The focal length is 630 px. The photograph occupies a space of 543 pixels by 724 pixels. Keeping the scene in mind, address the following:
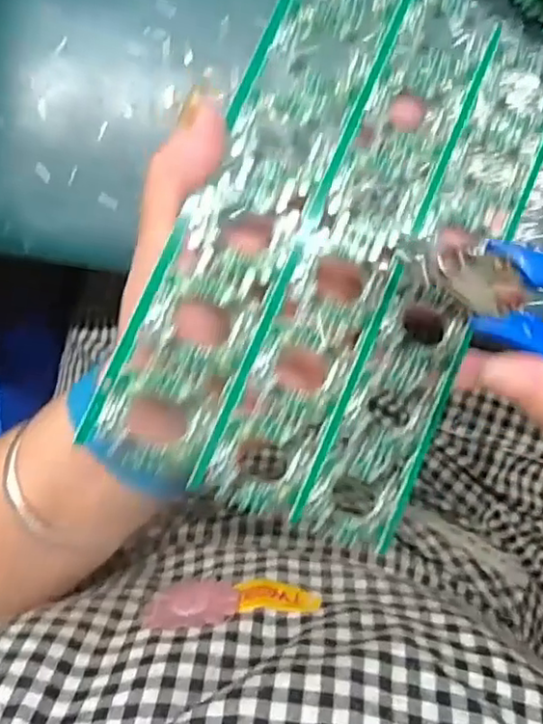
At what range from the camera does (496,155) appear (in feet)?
0.786

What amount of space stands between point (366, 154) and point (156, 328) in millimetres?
97

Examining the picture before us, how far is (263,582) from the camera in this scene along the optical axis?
0.278 meters

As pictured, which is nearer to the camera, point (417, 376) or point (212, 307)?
point (212, 307)

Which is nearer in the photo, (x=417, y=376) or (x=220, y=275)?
(x=220, y=275)

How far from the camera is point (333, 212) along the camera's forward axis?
0.218 m

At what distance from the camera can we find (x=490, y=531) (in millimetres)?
407

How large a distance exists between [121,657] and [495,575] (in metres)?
0.232

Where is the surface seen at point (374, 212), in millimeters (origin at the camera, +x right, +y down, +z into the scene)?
(38, -55, 224)

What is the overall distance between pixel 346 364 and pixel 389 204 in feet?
0.197

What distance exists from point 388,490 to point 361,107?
13.9 centimetres

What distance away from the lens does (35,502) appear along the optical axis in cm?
25.4

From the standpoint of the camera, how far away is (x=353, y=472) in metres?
0.231

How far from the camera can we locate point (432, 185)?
23.1 centimetres

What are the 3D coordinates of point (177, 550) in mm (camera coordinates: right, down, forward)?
(-45, 92, 319)

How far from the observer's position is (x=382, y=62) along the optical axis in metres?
0.219

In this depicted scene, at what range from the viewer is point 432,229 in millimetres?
232

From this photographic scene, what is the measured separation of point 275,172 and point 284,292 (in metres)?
0.041

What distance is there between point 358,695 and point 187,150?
18.3 centimetres

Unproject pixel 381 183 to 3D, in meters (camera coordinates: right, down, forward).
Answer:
(0.040, -0.065, 0.223)
